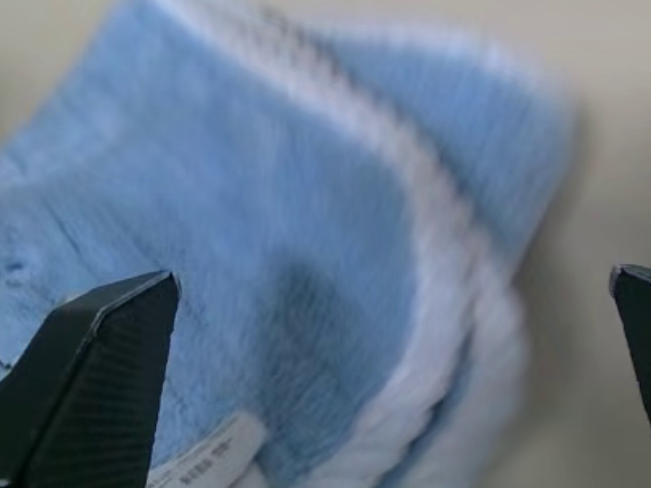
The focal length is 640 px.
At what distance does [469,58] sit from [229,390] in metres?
0.095

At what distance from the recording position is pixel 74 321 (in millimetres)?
74

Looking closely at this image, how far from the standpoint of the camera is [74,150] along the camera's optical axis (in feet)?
0.612

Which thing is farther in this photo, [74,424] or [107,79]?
[107,79]

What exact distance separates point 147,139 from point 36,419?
0.391ft

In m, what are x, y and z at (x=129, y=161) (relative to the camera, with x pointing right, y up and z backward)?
(-0.051, 0.022, -0.168)

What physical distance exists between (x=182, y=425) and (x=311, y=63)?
92mm

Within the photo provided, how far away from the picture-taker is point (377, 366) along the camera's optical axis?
4.31 inches

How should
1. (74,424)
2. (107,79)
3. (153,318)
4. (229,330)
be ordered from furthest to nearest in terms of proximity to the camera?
(107,79), (229,330), (153,318), (74,424)

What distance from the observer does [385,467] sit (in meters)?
0.097

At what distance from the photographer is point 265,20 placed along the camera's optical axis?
0.588 ft

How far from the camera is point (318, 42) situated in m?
0.185

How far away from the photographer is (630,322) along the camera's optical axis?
0.093 meters

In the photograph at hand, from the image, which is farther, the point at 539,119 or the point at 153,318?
the point at 539,119

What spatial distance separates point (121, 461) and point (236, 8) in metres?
0.133

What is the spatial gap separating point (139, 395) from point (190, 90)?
4.04 inches

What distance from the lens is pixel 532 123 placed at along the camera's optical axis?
138 mm

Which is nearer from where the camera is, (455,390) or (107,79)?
(455,390)

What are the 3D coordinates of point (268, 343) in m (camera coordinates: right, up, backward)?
(-0.011, -0.019, -0.121)

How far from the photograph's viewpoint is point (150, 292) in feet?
0.290

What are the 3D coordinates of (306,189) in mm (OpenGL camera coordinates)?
(-4, 12, -143)

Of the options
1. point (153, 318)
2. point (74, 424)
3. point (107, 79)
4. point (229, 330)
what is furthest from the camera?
point (107, 79)

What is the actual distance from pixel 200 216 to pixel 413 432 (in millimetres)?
72
